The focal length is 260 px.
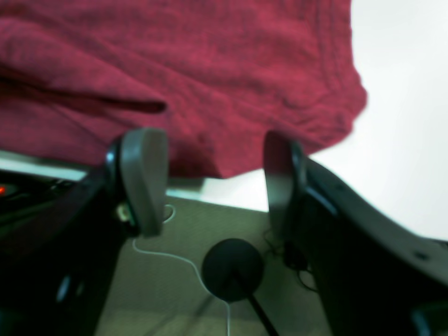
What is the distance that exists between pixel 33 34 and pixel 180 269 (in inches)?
32.23

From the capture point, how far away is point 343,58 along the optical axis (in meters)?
0.166

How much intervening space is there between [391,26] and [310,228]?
168mm

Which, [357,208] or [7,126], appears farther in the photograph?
[7,126]

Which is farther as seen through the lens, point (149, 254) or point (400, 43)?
point (149, 254)

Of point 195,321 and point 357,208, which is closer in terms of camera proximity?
point 357,208

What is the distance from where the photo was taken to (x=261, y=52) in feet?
0.514

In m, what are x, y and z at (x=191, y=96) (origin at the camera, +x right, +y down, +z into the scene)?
(-0.019, -0.041, 0.148)

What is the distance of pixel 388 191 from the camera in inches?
6.95

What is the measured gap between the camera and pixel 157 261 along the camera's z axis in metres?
0.821

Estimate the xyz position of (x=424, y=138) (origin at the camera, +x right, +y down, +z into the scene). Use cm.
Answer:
(13.8, -2.0, 18.1)

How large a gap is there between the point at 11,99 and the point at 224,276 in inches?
32.71

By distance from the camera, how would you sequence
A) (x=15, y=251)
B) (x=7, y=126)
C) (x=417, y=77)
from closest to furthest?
(x=15, y=251) < (x=7, y=126) < (x=417, y=77)

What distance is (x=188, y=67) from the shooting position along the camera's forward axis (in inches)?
5.77

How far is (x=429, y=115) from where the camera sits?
181 mm

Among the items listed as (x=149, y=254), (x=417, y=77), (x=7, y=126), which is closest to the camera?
(x=7, y=126)

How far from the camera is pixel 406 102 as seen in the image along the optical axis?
0.581ft

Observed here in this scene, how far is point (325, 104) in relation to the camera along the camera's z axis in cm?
16.4

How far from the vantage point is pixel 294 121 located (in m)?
0.161

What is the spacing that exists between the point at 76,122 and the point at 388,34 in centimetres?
20.3

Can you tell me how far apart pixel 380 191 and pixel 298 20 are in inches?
4.89

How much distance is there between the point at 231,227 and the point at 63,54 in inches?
31.06

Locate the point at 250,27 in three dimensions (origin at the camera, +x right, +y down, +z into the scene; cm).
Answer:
(1.6, -8.3, 15.2)
